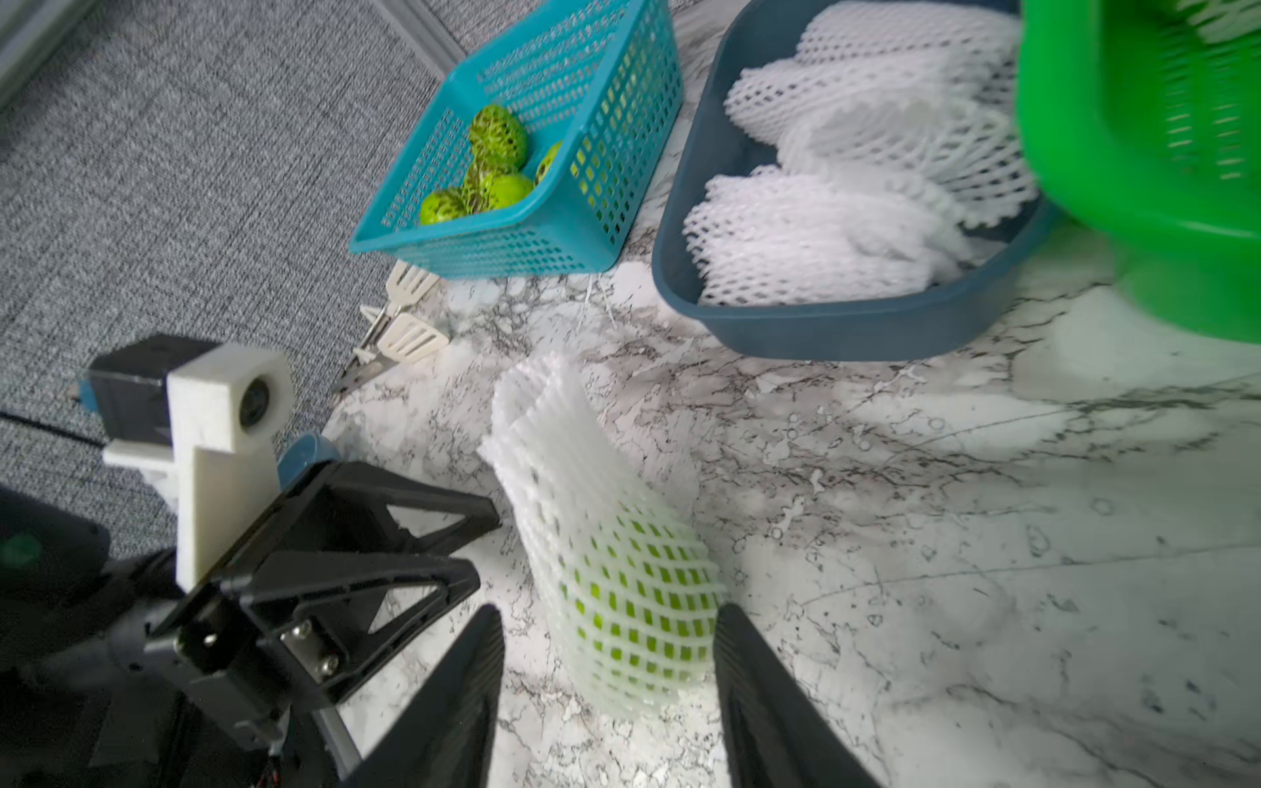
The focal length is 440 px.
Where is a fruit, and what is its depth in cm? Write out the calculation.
Location: (496, 132)
Edges: (469, 127), (526, 143)
Apparent size = √((526 - 469)² + (143 - 127)²) = 59 px
Real size ≈ 6.8 cm
Distance from the camera = focal length × real size / apparent size = 440 × 6.8 / 59 = 50.7 cm
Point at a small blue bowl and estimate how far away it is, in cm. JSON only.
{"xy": [926, 324], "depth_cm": 17.4}
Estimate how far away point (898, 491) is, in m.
0.20
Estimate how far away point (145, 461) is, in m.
0.15
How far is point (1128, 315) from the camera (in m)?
0.18
